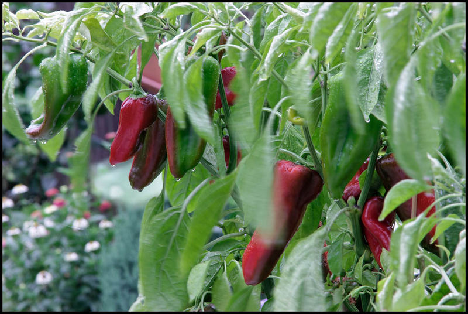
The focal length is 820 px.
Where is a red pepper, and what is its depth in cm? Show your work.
Position in the image: (285, 218)
Edges: (249, 284), (305, 167)
Span in pixels = √((305 - 249)² + (284 - 167)²) = 130 px
Real span ≈ 12.0 cm
Distance from the camera = focal length · real span / span in pixels = 820 · 12.0 / 130 = 75.7 cm
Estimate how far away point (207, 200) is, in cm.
62.3
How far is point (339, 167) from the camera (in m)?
0.719
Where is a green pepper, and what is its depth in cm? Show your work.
Position in the image: (343, 140)
Edges: (341, 73), (341, 196)
Span in pixels = 196 - 73 = 123 px
Real span ≈ 10.7 cm
Distance from the camera = focal length · real span / span in pixels = 820 · 10.7 / 123 = 71.3 cm
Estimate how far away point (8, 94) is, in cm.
68.0
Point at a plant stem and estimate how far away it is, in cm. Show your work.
Position in the image: (368, 176)
Edges: (360, 207), (378, 142)
Span in pixels = √((378 - 360)² + (207 - 142)²) = 67 px
Real span ≈ 6.3 cm
Distance from the camera = focal length · real span / span in pixels = 820 · 6.3 / 67 = 77.1 cm
